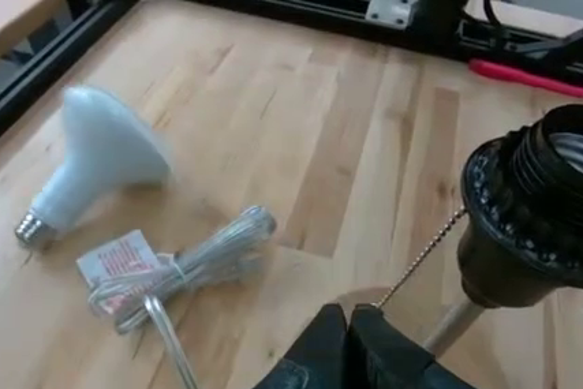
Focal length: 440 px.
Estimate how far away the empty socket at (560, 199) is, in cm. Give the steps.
True size ~ 4.6 cm
Edge pixels: (543, 118), (580, 289)
Size in the image = sqrt((580 - 543)**2 + (289 - 118)**2) = 175 px
Distance = focal length * true size / size in the image = 440 * 4.6 / 175 = 11.6 cm
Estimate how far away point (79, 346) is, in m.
0.295
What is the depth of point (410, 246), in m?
0.367
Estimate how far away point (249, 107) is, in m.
0.453
